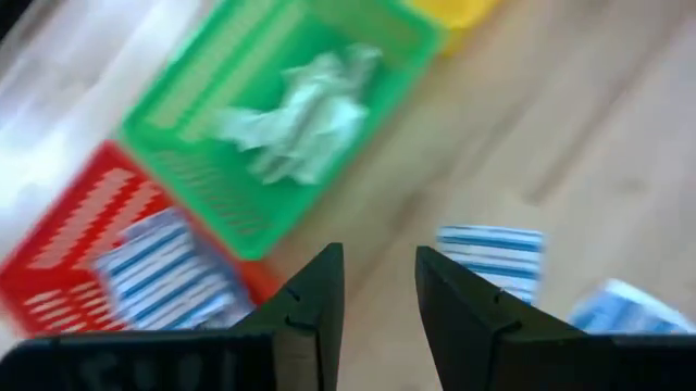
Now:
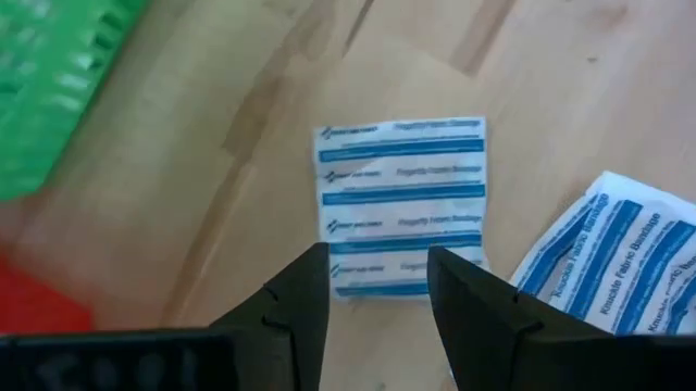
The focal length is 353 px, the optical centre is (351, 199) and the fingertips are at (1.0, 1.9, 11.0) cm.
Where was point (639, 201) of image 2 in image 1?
[635, 301]
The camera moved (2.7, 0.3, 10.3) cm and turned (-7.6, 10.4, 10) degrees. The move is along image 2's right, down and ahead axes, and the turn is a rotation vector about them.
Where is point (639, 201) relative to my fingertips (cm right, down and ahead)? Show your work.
Match in image 1: (635, 301)
Lens distortion: small
Without the rotation = (635, 301) rotated by (7.6, -10.4, -10) degrees = (546, 205)
Disparity in x = 546 − 639 = -93 px
Pixels from centre = 546 − 351 = 195 px
Depth = (focal length × move right − pixels from centre × move ahead) ÷ disparity = (353 × 2.7 − 195 × 10.3) ÷ (-93) = (953.1 − 2008.5) ÷ (-93) = -1055.4 ÷ (-93) = 11.3 cm
Right of the camera ≈ 9.4 cm
Down from the camera ≈ 0.1 cm
From the fingertips = (right, down, depth) − fingertips = (9.4, 0.1, 11.3) − (1.0, 1.9, 11.0) = (8.4, -1.8, 0.3) cm
Would the fingertips close on that exact spot? no
